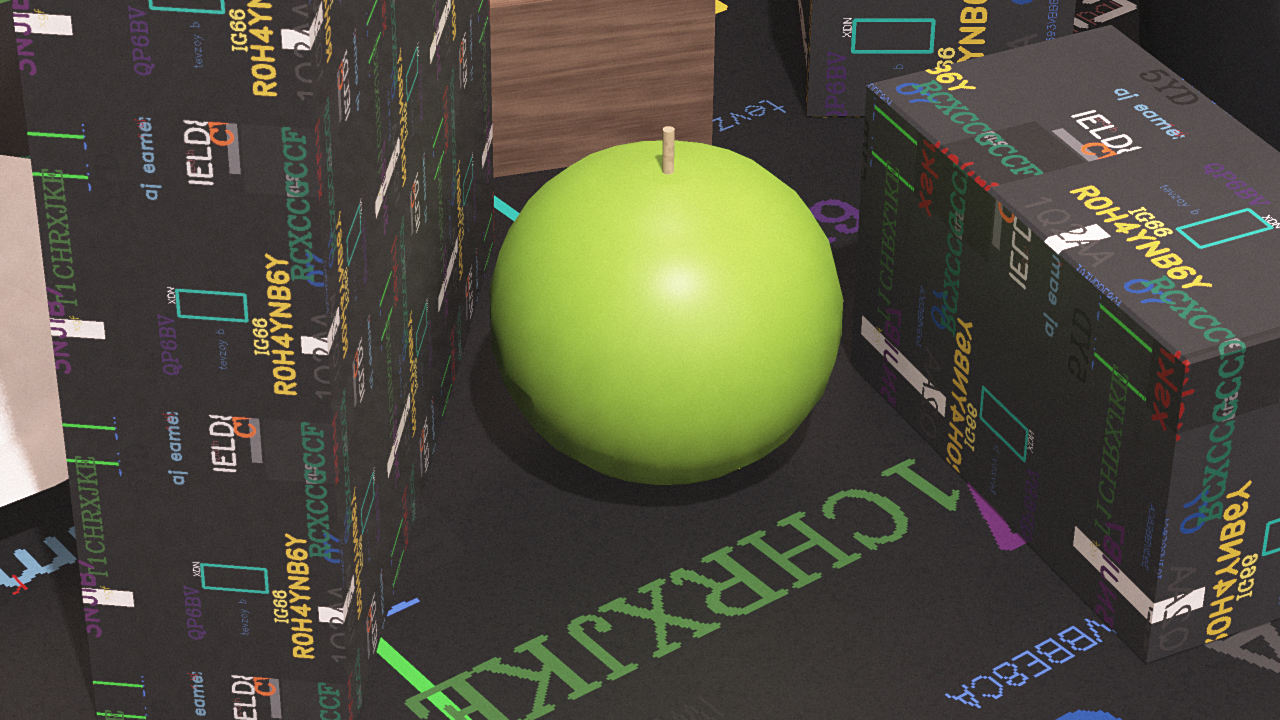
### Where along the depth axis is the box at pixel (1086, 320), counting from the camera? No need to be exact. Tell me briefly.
Close to 0.61 m.

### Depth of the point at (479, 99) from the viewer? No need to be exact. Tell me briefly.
Depth: 0.71 m.

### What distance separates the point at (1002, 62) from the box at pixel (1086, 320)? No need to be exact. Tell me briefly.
~0.09 m

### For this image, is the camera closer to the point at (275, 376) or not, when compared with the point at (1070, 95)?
yes

